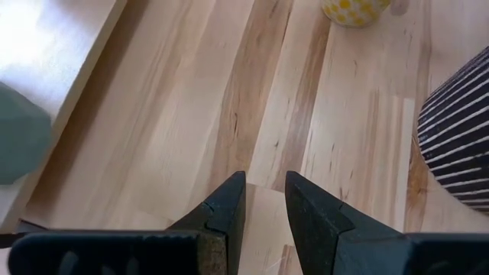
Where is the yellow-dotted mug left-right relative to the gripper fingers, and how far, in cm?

8.8 cm right

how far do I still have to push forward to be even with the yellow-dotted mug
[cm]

16.4 cm

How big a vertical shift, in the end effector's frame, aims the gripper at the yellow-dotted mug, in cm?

9.0 cm up

